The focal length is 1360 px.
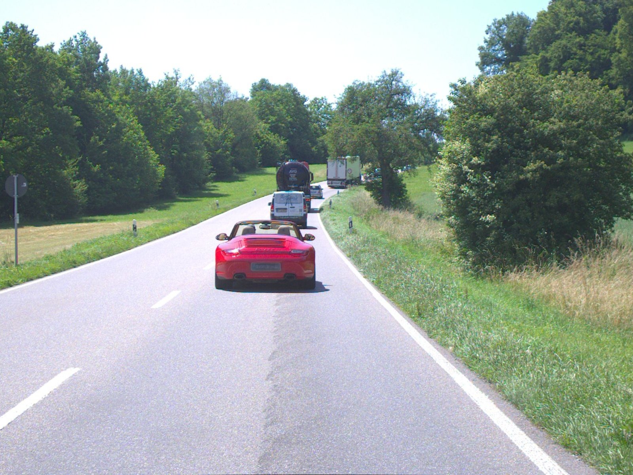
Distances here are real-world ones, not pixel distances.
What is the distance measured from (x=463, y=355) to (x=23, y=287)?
14676mm

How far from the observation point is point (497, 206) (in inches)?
1337

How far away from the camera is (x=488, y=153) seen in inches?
1356

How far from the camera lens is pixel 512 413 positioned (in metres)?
10.3

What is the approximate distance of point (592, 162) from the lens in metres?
33.0

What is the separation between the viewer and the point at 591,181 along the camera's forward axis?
110 feet

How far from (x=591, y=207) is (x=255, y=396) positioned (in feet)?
81.4

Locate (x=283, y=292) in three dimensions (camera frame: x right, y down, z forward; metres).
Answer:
(-0.59, 0.97, 23.92)

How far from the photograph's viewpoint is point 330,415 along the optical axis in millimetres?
10097

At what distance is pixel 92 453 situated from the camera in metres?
8.51

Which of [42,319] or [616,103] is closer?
[42,319]

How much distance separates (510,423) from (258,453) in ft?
7.07

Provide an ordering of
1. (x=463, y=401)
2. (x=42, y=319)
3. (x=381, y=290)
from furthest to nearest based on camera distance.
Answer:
(x=381, y=290) > (x=42, y=319) > (x=463, y=401)

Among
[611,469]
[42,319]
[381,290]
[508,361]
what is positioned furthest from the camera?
[381,290]

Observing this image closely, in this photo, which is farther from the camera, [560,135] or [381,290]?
[560,135]

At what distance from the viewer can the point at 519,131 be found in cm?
3409

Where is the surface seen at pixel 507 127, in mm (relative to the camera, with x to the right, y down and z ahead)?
(4814, -2757, 34213)

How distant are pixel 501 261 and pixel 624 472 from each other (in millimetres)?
26767

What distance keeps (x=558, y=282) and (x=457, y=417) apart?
1808 centimetres

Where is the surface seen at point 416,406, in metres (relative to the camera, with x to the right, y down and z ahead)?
(0.78, 1.31, 10.58)

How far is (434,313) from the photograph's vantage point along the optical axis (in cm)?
1859

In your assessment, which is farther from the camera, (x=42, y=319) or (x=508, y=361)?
(x=42, y=319)

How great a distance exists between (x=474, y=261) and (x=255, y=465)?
2643 centimetres
